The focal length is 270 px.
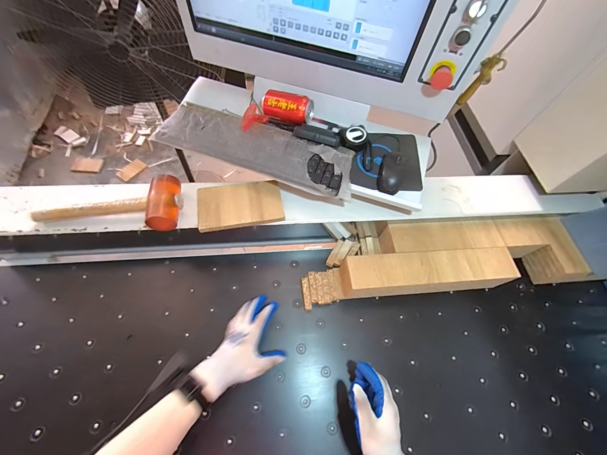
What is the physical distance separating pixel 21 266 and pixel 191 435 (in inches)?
22.42

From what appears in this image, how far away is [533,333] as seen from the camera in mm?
639

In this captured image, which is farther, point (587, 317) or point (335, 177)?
point (587, 317)

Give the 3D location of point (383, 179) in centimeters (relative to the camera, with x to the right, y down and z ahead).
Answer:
(17.7, -10.8, 59.3)

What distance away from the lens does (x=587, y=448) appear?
1.760 ft

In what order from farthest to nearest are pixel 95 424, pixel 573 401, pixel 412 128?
pixel 412 128 → pixel 573 401 → pixel 95 424

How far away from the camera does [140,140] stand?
206.8cm

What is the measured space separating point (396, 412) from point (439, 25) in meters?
0.668

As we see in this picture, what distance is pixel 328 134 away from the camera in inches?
24.06

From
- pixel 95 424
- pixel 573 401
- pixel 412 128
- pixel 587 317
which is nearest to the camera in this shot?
pixel 95 424

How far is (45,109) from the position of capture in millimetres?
1975

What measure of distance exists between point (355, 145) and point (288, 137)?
157mm

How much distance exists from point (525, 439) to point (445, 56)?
77.5 centimetres

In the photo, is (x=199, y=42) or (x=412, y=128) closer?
(x=199, y=42)

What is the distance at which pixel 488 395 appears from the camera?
1.875ft

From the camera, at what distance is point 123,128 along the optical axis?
6.997ft

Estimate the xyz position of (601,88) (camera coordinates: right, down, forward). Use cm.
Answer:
(61.1, -28.6, 54.8)

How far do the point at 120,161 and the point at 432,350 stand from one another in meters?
2.297

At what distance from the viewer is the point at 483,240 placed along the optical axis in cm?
63.8

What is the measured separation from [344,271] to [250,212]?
10.62 inches

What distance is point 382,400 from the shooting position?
0.447 metres

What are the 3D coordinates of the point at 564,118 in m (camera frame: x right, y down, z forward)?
(0.602, -0.252, 0.615)

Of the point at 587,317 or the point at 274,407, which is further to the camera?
the point at 587,317
